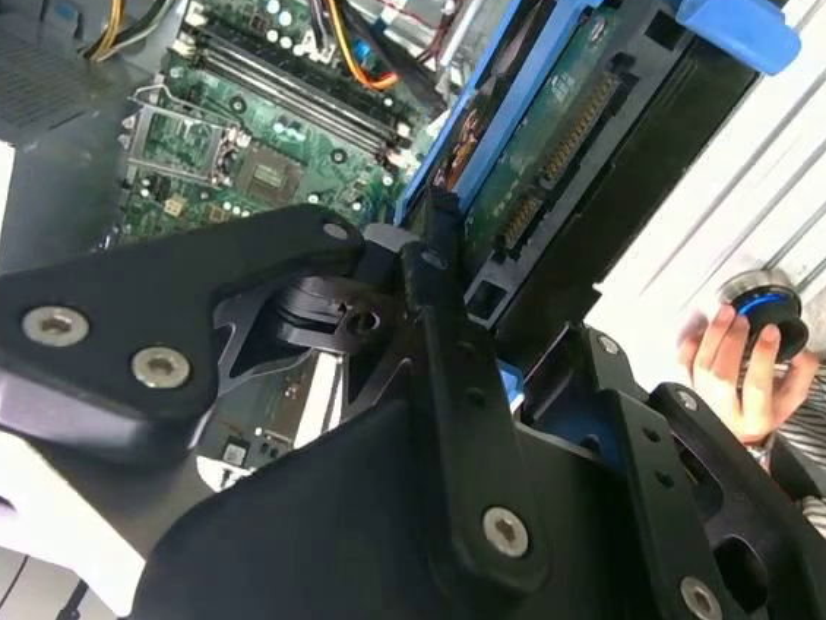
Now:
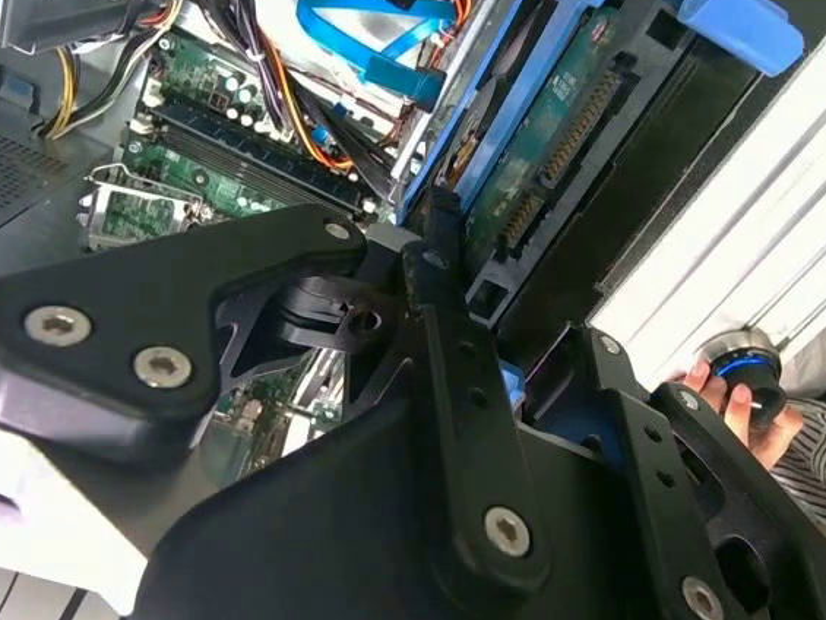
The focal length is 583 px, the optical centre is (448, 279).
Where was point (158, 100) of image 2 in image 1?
[202, 19]
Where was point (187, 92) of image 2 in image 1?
[228, 16]
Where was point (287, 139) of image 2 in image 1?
[326, 60]
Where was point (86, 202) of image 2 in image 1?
[129, 123]
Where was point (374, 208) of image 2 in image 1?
[409, 132]
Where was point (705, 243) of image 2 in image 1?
[728, 178]
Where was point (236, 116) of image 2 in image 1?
[276, 38]
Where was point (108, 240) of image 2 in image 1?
[148, 165]
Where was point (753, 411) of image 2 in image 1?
[780, 348]
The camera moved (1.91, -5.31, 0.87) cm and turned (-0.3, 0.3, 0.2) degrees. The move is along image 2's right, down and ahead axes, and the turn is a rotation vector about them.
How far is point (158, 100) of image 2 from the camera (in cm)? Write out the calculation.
Match in image 1: (202, 19)
Lens distortion: small
Corrected for the turn = (202, 19) rotated by (0.3, -0.3, -0.2) degrees = (197, 16)
Shift in y = 16 - 100 = -84 px
Pixels from centre = 16 - 279 = -263 px
Depth = (focal length * move down - pixels from centre * move ahead) / shift = (583 * (-5.31) - (-263) * 0.87) / (-84) = (-3095.73 - (-228.81)) / (-84) = -2866.92 / (-84) = 34.1 cm
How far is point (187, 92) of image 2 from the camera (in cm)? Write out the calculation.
Match in image 1: (228, 16)
Lens distortion: small
Corrected for the turn = (228, 16) rotated by (0.3, -0.3, -0.2) degrees = (223, 13)
Shift in y = 13 - 92 = -79 px
Pixels from centre = 13 - 279 = -266 px
Depth = (focal length * move down - pixels from centre * move ahead) / shift = (583 * (-5.31) - (-266) * 0.87) / (-79) = (-3095.73 - (-231.42)) / (-79) = -2864.31 / (-79) = 36.3 cm
